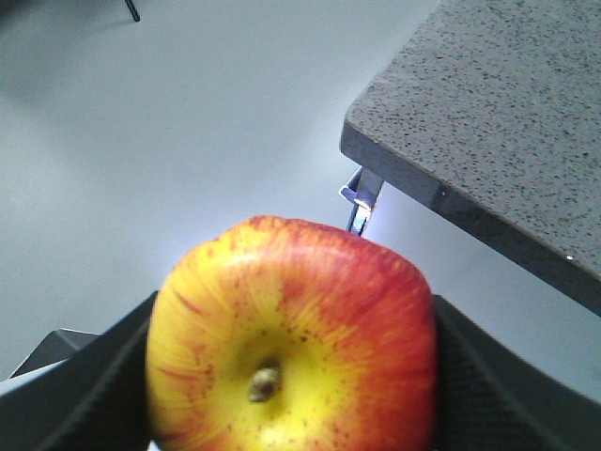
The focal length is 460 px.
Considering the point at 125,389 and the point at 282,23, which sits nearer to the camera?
the point at 125,389

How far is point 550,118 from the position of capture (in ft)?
1.015

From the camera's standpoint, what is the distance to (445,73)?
1.056ft

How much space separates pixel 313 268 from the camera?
94mm

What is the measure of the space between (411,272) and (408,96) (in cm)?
23.7

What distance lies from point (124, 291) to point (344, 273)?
1.117 metres

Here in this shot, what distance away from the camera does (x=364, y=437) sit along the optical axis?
8.5 cm

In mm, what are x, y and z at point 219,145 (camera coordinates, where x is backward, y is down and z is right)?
(-1293, -177, -226)

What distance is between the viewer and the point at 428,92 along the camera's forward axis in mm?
316

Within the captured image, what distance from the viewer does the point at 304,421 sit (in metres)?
0.089

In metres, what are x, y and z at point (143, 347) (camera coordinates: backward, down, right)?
(-0.092, 0.028, -0.031)

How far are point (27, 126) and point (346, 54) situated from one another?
0.949m

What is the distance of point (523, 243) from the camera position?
0.282 meters

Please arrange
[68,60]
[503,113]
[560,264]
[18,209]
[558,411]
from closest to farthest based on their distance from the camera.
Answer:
[558,411] → [560,264] → [503,113] → [18,209] → [68,60]

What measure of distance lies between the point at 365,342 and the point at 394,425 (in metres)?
0.015

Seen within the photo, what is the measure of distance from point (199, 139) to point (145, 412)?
1252mm

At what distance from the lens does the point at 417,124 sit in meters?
0.305

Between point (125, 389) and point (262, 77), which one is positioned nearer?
point (125, 389)

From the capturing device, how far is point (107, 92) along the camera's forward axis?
53.13 inches

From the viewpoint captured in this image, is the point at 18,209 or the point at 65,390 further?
the point at 18,209

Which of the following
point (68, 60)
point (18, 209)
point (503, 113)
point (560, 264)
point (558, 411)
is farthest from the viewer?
point (68, 60)

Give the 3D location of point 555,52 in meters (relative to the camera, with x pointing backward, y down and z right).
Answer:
(-0.336, -0.113, 0.185)

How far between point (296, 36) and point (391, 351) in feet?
4.927
